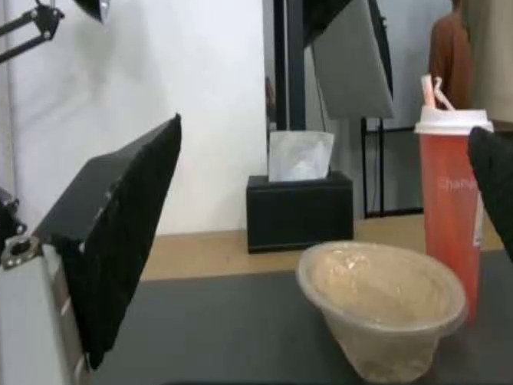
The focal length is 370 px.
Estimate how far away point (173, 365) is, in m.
0.390
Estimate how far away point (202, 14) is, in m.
0.812
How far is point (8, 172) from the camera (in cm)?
76.0
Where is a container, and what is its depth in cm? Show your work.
Position in the image: (384, 299)
Edge pixels: (351, 242), (432, 363)
Span in pixels = sqrt((432 - 351)**2 + (363 - 242)**2) = 146 px
Real span ~ 16.2 cm
Depth = focal length * real span / span in pixels = 370 * 16.2 / 146 = 41.1 cm
